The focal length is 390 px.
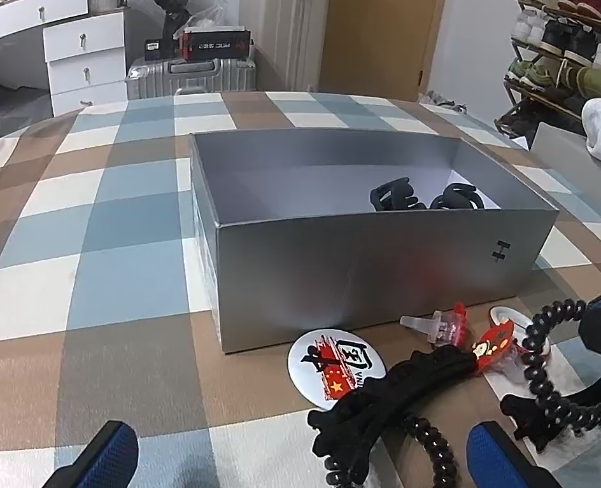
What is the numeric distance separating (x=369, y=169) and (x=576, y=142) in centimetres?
40.4

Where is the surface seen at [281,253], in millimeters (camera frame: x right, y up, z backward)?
(-7, -3, -139)

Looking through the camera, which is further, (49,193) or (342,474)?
(49,193)

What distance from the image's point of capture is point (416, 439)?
13.4cm

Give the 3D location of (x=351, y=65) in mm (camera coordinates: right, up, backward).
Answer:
(291, 1071, -2145)

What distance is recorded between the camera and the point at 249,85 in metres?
1.38

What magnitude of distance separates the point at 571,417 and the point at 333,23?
227.3cm

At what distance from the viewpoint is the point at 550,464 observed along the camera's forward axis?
0.12m

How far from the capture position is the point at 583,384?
163mm

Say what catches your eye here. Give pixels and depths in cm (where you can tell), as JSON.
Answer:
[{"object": "red-and-clear clip", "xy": [442, 324]}, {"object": "grey open box", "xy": [365, 270], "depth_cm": 15.8}, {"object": "round badge", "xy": [337, 368], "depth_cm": 15.2}, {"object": "black spiral hair tie", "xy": [572, 375]}, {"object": "red cartoon clip", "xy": [496, 346], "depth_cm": 15.8}, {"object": "black ruffled hair clip", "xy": [391, 397], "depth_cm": 12.9}]

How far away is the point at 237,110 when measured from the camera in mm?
455

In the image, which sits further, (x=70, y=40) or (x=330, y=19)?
(x=330, y=19)

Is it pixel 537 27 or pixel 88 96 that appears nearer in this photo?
pixel 537 27

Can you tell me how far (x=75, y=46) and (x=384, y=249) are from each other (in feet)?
5.37

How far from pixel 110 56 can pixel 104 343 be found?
158.2 centimetres

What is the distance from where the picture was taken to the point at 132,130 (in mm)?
384

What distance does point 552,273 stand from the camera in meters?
0.25

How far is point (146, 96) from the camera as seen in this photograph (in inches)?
49.86
